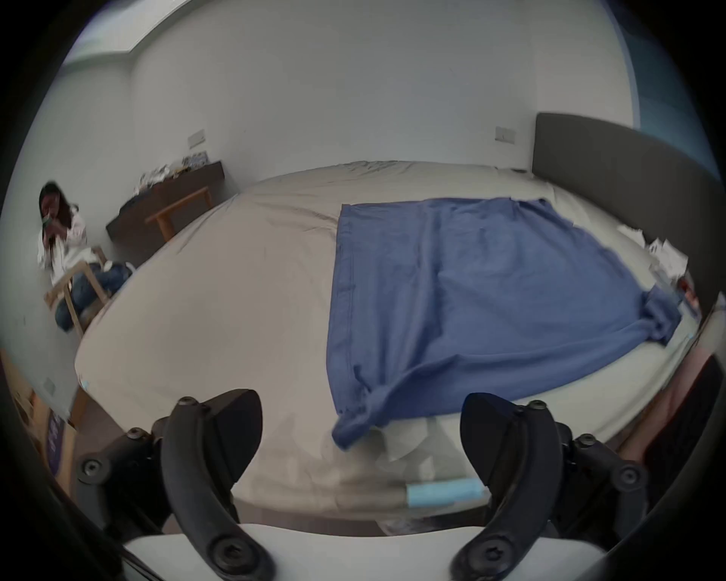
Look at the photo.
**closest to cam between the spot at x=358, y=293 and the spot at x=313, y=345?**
spot at x=313, y=345

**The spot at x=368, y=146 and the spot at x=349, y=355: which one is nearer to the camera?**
spot at x=349, y=355

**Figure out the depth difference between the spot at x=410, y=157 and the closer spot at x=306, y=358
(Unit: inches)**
39.0

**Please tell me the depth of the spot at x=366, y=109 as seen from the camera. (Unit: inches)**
39.2

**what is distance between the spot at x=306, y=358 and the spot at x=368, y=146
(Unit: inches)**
53.8

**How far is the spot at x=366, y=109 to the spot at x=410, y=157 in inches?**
16.2

